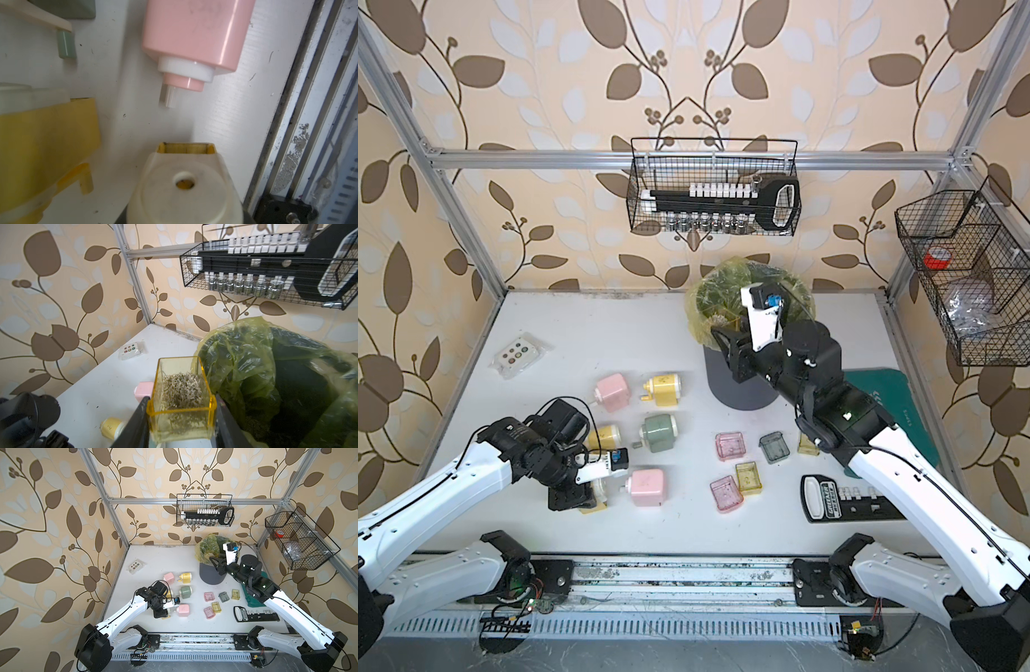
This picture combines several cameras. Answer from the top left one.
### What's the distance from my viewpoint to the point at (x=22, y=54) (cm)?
Roughly 14.0 centimetres from the viewpoint.

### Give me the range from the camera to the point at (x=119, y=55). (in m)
About 0.140 metres from the camera.

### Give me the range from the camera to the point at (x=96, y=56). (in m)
It's roughly 0.141 metres from the lens.

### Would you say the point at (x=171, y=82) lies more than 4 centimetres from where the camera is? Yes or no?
yes

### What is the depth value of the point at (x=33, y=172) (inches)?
Somewhere near 3.4 inches.

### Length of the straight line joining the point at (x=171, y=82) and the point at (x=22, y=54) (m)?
0.157 metres

